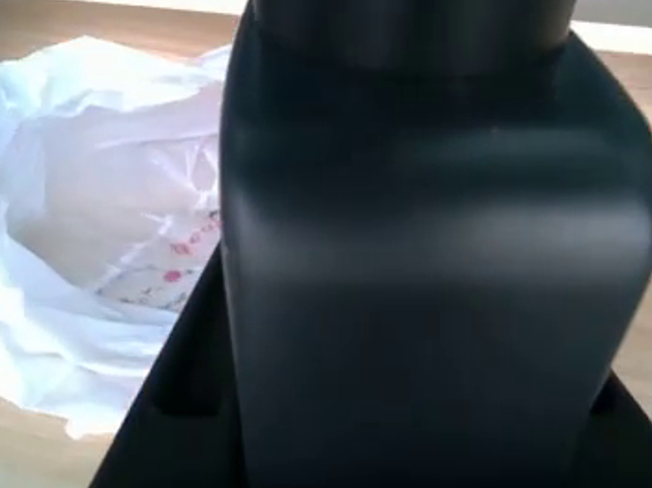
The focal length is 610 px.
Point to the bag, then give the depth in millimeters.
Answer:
[99, 240], 497 millimeters

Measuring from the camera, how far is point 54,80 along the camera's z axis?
430 millimetres

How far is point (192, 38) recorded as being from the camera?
2.070 feet

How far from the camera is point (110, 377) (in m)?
0.353

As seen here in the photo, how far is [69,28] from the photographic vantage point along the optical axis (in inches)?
26.27

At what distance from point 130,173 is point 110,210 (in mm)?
44

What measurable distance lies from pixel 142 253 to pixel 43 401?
18.0cm

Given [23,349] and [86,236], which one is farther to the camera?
[86,236]

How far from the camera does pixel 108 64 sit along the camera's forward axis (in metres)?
0.440

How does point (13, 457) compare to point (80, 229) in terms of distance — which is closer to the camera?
point (13, 457)

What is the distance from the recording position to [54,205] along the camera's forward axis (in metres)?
0.477

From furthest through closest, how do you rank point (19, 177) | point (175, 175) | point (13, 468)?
point (175, 175)
point (19, 177)
point (13, 468)

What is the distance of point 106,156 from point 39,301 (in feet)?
0.616

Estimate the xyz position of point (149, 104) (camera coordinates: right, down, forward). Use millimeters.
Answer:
(-141, -111, 486)

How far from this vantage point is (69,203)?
492 mm

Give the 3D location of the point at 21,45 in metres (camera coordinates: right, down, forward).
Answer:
(-0.349, -0.228, 0.695)

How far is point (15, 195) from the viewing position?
0.428 metres

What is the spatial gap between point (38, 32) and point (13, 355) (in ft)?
1.549
